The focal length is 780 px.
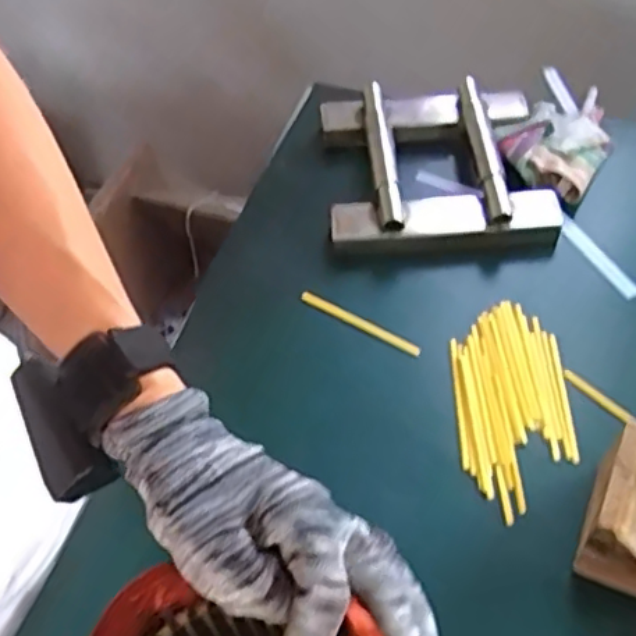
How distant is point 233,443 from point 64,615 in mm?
268

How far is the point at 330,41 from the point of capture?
121.8 cm

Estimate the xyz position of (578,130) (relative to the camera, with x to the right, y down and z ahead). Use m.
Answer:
(0.243, -0.174, 0.711)

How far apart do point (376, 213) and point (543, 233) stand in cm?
14.0

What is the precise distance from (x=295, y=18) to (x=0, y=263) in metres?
0.968

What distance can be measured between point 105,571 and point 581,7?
996mm

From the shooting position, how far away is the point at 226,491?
33.0cm

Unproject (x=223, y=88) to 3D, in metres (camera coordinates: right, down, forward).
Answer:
(-0.157, -0.388, 1.333)

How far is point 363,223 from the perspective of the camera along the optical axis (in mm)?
643

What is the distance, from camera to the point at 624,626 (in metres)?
0.472

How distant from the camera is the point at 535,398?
1.854 ft

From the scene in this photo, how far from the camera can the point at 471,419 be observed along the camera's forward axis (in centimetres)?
56.1

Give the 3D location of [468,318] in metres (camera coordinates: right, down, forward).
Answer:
(0.132, 0.000, 0.668)

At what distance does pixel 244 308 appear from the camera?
68.4 centimetres

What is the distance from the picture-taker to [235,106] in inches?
52.76

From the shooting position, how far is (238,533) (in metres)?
0.323
